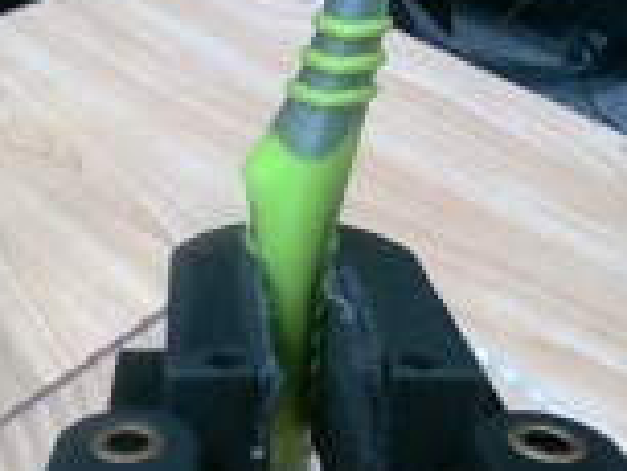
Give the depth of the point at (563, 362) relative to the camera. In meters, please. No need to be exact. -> The camera is 0.32 m from the point at (563, 362).
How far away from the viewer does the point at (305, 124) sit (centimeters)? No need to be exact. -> 9 cm.
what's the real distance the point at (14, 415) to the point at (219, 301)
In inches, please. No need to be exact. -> 4 in or so.
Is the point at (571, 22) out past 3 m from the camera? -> no
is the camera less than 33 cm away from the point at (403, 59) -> no
